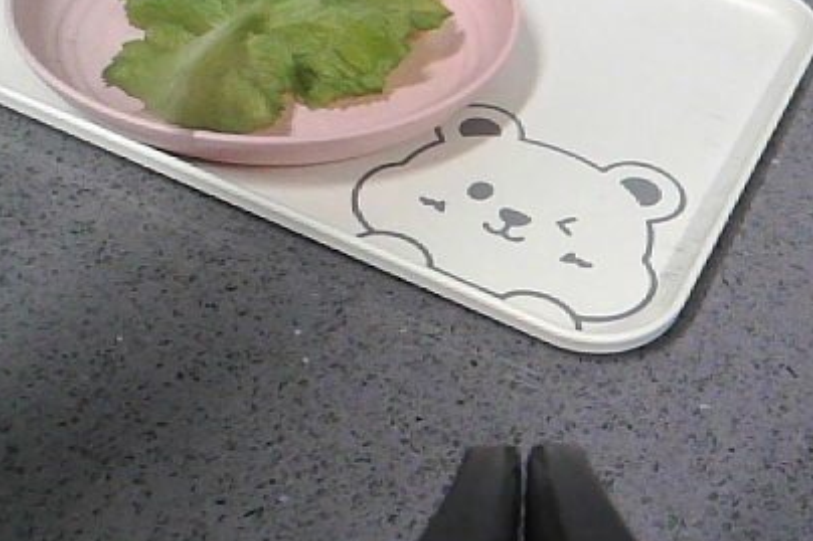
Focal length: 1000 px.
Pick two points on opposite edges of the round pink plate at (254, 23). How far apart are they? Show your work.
True size ≈ 19.6 cm
Edges: (11, 23), (518, 23)
Apparent size = 518 − 11 = 507 px
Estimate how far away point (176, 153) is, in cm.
37.1
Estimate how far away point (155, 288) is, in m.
0.33
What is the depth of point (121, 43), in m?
0.41
